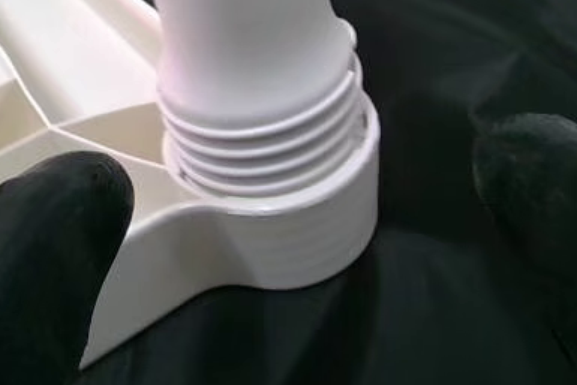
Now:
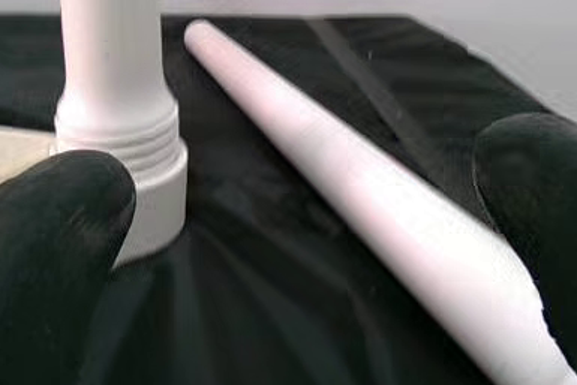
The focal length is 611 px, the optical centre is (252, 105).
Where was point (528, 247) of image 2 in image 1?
on the gripper
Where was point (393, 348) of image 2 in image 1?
out of view
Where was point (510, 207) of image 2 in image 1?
on the gripper
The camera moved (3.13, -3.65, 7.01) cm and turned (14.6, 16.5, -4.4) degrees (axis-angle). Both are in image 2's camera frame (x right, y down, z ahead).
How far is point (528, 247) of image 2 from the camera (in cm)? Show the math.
In image 1: it moves with the camera, so can't triangulate
Depth ≈ 8.8 cm
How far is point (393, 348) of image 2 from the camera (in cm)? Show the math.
In image 1: out of view, so can't triangulate
Depth ≈ 22.1 cm
